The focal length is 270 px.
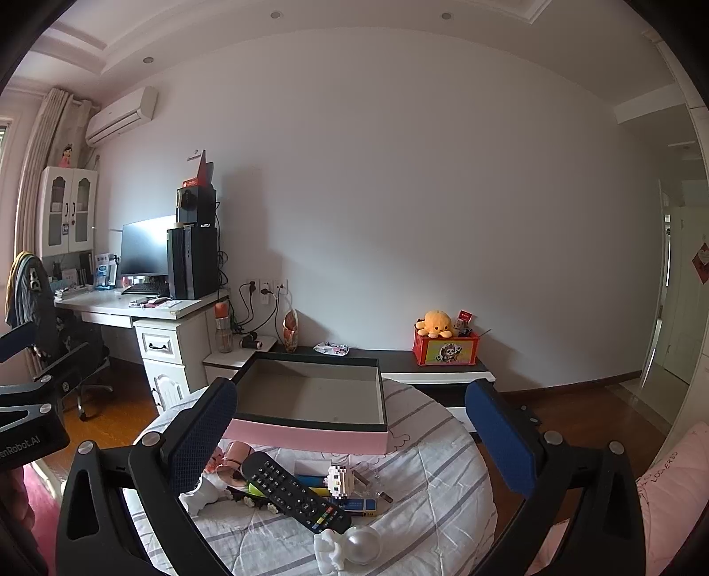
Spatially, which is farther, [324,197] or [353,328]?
[353,328]

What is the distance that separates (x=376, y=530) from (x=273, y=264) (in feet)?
4.625

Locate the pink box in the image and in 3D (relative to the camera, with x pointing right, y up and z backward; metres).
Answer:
(310, 437), at (-0.056, -0.193, -0.361)

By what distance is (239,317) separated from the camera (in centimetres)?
152.8

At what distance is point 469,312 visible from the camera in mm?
1486

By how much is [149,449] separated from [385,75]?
186.2 cm

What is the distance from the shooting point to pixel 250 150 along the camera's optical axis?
134.8cm

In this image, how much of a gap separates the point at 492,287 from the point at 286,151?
4.654 feet

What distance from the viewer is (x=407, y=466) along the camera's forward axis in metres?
0.335

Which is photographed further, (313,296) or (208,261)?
(313,296)

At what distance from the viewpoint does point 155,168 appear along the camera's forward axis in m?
1.377

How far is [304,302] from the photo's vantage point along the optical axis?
1514mm

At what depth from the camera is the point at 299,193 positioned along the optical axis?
54.90 inches

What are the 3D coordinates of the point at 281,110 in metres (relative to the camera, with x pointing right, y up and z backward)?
(-0.404, 1.148, -1.292)

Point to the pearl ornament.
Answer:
(361, 545)

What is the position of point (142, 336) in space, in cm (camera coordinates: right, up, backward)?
(-98.2, -15.3, -102.0)

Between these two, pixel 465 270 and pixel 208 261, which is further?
pixel 465 270

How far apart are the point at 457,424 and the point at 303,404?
0.287m

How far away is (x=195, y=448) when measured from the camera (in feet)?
0.228

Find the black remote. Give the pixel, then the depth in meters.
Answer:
(295, 496), 0.252 meters
